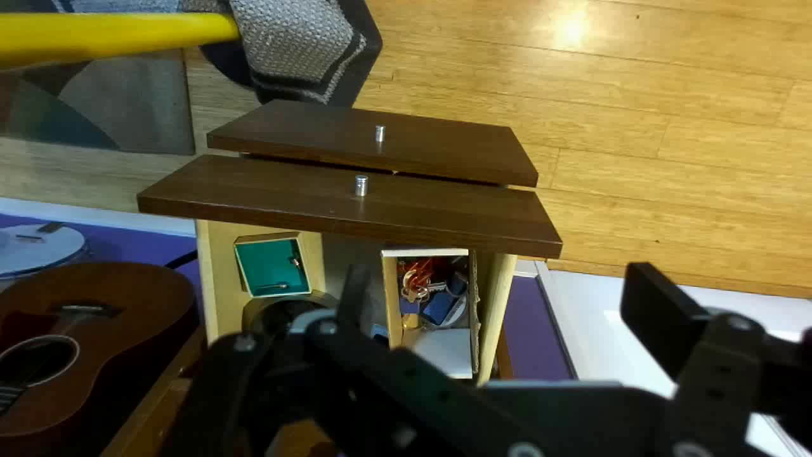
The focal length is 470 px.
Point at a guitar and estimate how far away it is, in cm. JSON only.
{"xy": [97, 318], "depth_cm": 90.2}
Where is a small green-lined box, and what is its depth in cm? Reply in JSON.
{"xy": [271, 265], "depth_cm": 51.8}
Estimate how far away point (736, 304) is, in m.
1.56
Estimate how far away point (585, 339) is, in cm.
129.5
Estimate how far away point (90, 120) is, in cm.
146.5
